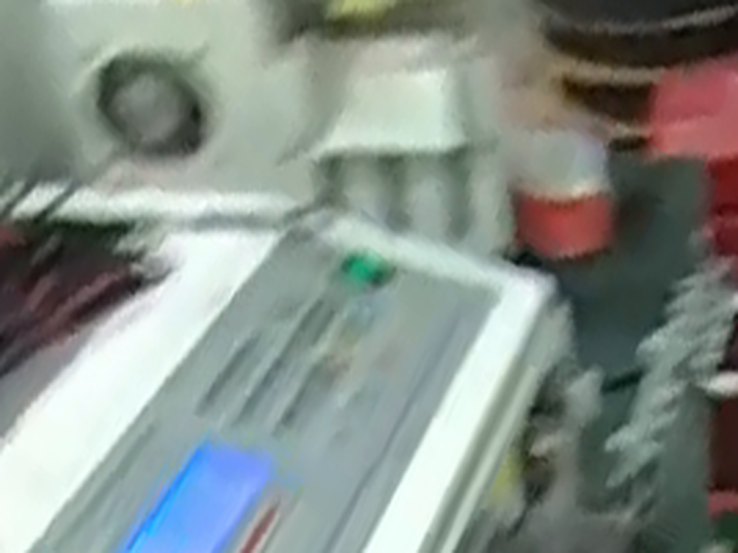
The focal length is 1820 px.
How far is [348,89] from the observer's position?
1630 millimetres

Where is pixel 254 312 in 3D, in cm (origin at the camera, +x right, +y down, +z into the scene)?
(-6.0, 1.9, 97.3)

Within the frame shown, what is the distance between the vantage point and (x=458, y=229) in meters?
1.661

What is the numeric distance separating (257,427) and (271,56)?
2.497 ft

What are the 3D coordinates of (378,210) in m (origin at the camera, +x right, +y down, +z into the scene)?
(0.009, -0.061, 1.689)

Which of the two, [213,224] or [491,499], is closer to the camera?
[491,499]

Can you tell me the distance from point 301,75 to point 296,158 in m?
0.090

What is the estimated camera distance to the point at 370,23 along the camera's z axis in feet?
5.145

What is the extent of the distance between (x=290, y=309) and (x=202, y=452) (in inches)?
5.32

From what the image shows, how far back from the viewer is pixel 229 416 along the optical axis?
0.899 m

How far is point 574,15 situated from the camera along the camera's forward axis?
2.531 meters

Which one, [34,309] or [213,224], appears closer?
[34,309]

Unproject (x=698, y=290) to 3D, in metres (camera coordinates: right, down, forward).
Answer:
(0.234, 0.009, 1.285)

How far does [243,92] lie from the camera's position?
5.374 feet

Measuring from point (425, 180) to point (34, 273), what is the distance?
0.733 meters

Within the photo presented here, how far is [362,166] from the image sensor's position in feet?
5.454

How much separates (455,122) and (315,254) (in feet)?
1.836

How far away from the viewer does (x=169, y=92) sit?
166.2 centimetres

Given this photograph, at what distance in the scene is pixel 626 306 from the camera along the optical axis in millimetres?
1424

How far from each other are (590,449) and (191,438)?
271 millimetres
